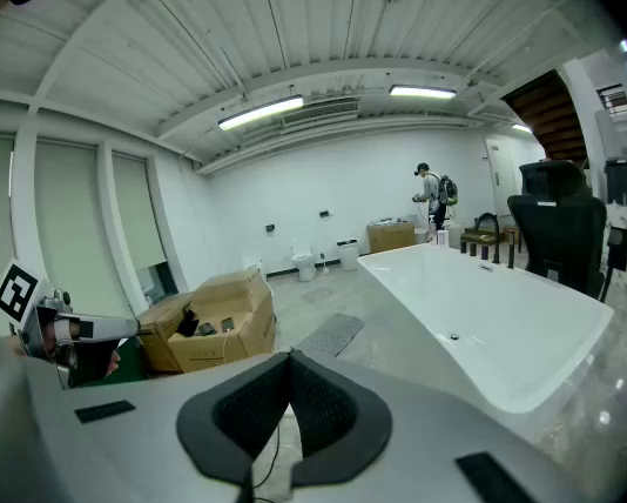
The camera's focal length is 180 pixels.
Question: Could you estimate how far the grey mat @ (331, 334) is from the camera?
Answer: About 1.41 metres from the camera.

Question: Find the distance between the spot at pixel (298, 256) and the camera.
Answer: Maybe 2.91 metres.

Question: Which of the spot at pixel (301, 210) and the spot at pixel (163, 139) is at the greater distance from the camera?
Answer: the spot at pixel (301, 210)

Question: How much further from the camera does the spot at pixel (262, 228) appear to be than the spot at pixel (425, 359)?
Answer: The spot at pixel (262, 228) is 2.85 metres farther back.

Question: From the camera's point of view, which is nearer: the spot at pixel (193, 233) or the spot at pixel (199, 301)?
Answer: That's the spot at pixel (199, 301).

